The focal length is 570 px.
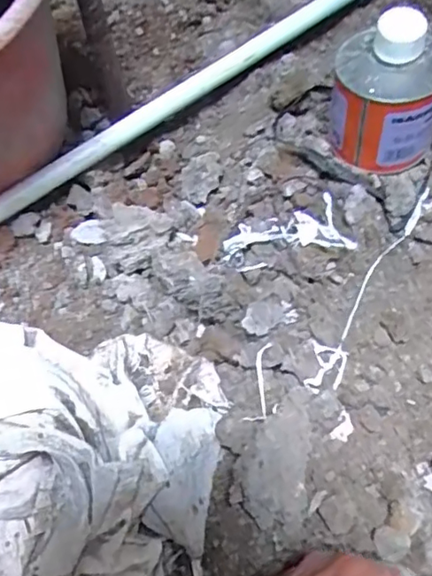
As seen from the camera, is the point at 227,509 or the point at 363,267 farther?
the point at 363,267

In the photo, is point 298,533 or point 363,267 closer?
point 298,533

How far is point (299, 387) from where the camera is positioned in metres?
0.436

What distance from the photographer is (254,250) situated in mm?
503

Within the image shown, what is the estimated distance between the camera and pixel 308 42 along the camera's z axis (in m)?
0.655

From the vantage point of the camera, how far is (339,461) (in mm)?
399

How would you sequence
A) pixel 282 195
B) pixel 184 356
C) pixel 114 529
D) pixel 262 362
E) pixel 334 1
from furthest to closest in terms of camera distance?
pixel 334 1 → pixel 282 195 → pixel 184 356 → pixel 262 362 → pixel 114 529

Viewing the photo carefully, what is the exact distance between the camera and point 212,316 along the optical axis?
469 mm

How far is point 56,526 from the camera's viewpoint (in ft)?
1.099

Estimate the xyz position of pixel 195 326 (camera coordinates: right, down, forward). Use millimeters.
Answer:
(-18, 33, 494)

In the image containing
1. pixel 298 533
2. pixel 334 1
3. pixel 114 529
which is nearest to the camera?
pixel 114 529

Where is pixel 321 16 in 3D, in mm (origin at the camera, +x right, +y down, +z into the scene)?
(122, -313, 649)

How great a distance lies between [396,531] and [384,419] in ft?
0.272

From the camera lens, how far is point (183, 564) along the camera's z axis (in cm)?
38.4

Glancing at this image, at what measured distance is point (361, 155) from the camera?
530 mm

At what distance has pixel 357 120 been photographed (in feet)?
1.679

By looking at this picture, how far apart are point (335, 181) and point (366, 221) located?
0.050 meters

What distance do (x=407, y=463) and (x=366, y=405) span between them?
0.050 m

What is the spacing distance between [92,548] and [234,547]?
0.102 metres

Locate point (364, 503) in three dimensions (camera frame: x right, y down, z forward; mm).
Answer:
(105, 153, 398)

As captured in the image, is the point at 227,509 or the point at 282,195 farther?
the point at 282,195

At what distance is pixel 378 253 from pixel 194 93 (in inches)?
10.20

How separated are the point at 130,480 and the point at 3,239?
316 mm
